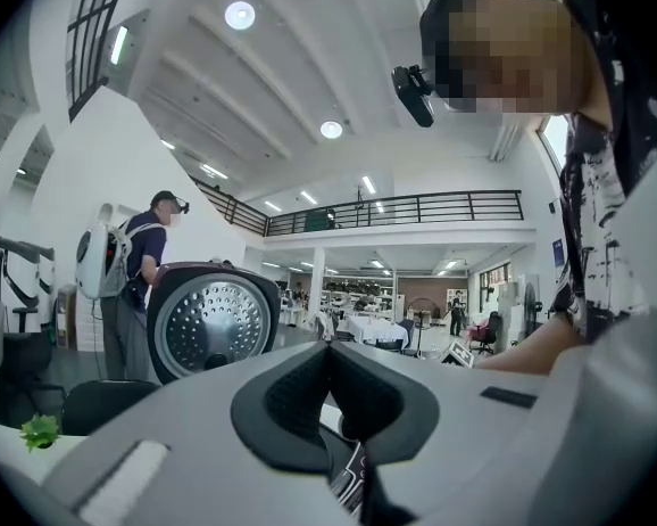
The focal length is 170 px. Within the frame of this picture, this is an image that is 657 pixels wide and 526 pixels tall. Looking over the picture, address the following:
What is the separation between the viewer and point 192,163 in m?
5.396

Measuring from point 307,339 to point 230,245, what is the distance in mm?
2770

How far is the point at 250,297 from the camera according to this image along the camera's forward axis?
33.8cm

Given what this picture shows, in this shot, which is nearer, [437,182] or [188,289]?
[188,289]

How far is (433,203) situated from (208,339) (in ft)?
16.217

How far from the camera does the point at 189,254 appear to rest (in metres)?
2.577

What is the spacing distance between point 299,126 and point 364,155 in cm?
245.1

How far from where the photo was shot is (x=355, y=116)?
13.905ft

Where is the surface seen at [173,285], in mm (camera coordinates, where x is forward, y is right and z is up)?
(212, -242, -37)

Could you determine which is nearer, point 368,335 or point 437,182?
point 368,335

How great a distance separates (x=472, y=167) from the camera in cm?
348.1

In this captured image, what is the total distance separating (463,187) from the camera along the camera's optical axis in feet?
11.773

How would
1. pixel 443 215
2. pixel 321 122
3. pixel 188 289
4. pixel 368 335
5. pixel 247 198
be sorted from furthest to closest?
1. pixel 247 198
2. pixel 321 122
3. pixel 443 215
4. pixel 368 335
5. pixel 188 289

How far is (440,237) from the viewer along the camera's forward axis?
136.20 inches

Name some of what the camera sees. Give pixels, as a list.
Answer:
- white backpack [99, 262]

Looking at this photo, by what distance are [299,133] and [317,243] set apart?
411.0 cm

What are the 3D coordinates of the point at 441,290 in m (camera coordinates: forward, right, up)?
(7.113, 5.215, -1.310)

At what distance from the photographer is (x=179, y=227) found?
2.375 metres
